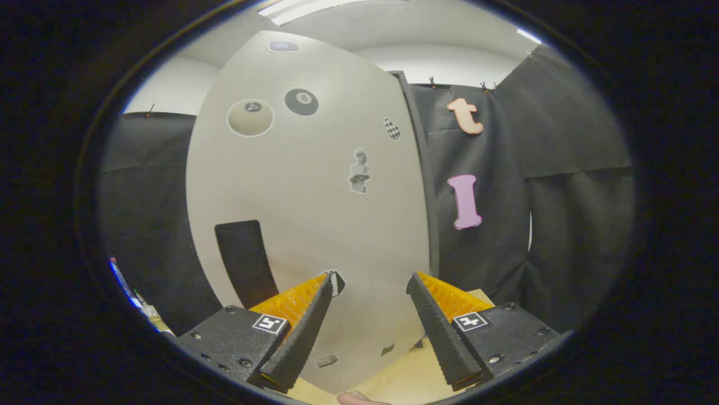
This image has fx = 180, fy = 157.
### The surface at 441,138 is how far from the camera?
83.9 centimetres.

### Where along the depth axis is the surface at 499,284, counting from the camera?
83.7 centimetres.

### Depth reading at the surface at 428,81?
80.9 centimetres.

### Give me the depth of the surface at 520,241.
78.1 centimetres.

